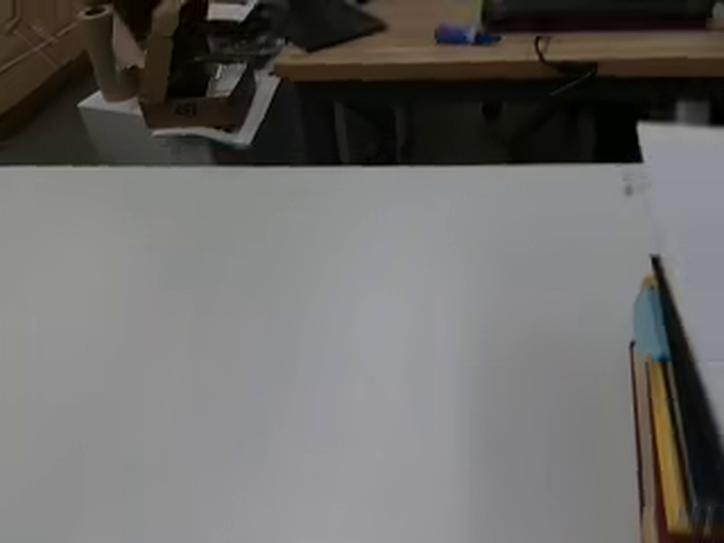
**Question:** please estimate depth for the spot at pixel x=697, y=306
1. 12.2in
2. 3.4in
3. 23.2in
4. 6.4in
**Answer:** 1.

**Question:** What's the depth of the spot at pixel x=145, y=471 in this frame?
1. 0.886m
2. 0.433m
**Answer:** 2.

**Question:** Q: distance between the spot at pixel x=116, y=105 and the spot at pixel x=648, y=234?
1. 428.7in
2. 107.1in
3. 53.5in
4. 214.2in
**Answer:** 3.

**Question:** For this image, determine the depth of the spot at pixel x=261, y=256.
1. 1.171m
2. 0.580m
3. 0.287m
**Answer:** 2.

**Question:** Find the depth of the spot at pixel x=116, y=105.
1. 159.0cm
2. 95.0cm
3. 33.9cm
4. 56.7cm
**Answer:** 1.

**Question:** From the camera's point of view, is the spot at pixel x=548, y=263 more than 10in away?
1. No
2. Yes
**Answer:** 2.

